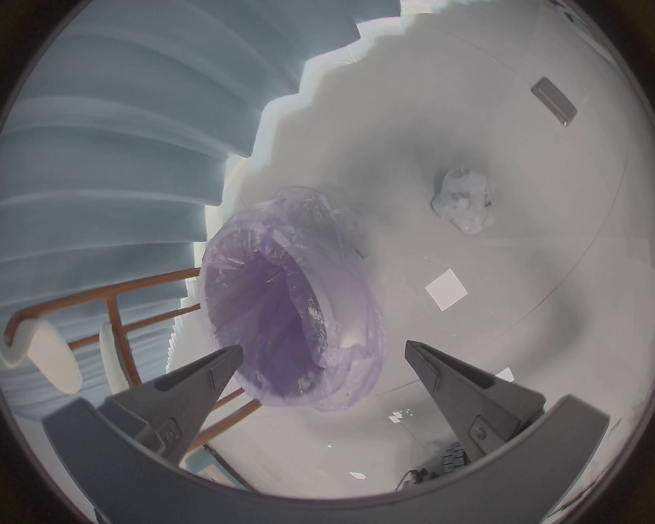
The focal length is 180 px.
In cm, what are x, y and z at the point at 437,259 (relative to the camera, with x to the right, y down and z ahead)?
(21.3, -0.6, 30.1)

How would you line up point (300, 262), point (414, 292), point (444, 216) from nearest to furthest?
1. point (300, 262)
2. point (444, 216)
3. point (414, 292)

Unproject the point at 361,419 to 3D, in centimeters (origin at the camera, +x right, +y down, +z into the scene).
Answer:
(10.6, 46.3, 40.8)

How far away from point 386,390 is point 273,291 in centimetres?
37.6

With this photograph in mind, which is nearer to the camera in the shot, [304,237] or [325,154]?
[304,237]

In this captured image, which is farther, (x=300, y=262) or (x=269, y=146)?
(x=269, y=146)

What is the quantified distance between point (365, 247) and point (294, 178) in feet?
0.83

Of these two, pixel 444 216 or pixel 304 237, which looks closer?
pixel 304 237

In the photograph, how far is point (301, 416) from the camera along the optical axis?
0.52m

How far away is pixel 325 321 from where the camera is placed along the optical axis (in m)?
0.15

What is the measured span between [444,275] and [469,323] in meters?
0.11

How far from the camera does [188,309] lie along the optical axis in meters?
0.65

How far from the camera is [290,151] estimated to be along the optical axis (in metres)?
0.42

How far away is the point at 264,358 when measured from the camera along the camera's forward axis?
218 millimetres

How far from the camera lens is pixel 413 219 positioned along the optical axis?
1.030 ft

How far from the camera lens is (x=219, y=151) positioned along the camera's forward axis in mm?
429

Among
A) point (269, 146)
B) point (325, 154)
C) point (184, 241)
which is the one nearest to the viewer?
point (325, 154)

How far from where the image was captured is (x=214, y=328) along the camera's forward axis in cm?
23.8

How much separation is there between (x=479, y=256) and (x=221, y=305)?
0.45 meters

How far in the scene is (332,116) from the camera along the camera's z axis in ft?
1.18

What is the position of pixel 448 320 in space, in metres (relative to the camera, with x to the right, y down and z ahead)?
(0.245, 0.116, 0.298)

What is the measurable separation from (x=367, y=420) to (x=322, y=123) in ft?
2.70

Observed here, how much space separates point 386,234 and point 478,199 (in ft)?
0.58
